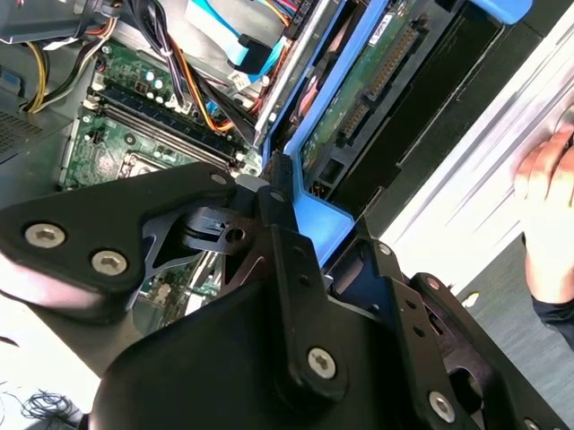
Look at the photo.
I want to know how far the spot at [32, 397] is from the camera. A rough figure will do. Spell it out.
Sixty-nine inches.

I want to know how far the spot at [500, 331] is from the camera. A rough figure will do. Spell it out.
Seventy inches.

Is the spot at [258, 98] located more distant from the camera compared to the spot at [323, 182]?
Yes.

i need the depth for the spot at [13, 103]
A rough figure will do. Spell it out.
Thirteen inches.

Does the spot at [415, 186] fall at a range of less than 6 inches from the camera?
No.

